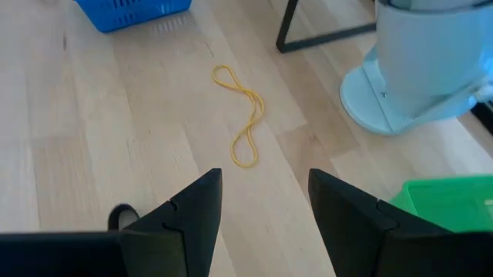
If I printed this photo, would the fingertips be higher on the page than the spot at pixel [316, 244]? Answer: Yes.
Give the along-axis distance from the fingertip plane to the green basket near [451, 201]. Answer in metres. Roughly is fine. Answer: For the fingertips to be even with the green basket near [451, 201], the arm must advance 0.13 m.
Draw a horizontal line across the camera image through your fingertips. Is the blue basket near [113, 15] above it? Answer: Yes.
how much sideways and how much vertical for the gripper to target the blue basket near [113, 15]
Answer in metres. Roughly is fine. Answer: To line the gripper up with the blue basket near [113, 15], it should move 0.17 m left and 0.09 m up.
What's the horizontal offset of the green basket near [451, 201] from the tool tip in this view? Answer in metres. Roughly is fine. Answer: The off-center distance of the green basket near [451, 201] from the gripper centerline is 0.21 m right.
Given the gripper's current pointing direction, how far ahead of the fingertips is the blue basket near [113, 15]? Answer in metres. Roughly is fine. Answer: The approach-axis offset between the TCP and the blue basket near [113, 15] is 0.23 m.
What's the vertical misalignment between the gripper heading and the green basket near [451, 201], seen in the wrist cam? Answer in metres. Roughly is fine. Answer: Viewed through the wrist-mounted camera, the green basket near [451, 201] is displaced vertically from the gripper's boresight by 0.10 m down.
